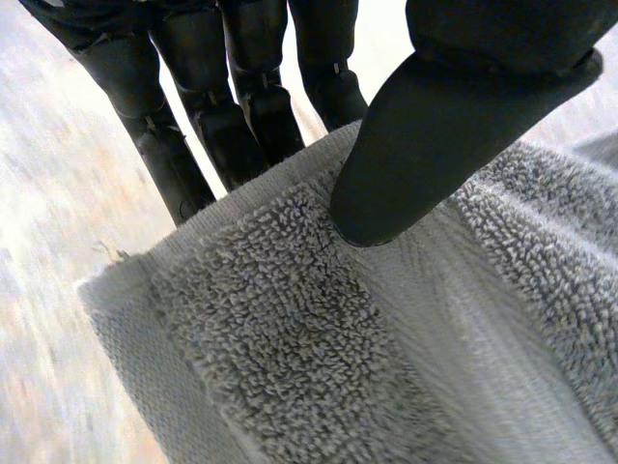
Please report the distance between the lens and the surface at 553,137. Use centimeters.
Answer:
65 centimetres
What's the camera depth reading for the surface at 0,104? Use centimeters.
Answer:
54 centimetres
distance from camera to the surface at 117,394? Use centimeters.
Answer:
45 centimetres
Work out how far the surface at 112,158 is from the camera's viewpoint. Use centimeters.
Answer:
54 centimetres
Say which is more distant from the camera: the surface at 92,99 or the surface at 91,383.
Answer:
the surface at 92,99
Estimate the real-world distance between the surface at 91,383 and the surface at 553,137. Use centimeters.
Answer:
79 centimetres
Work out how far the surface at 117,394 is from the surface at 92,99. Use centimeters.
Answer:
42 centimetres
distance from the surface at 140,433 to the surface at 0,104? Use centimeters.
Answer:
50 centimetres
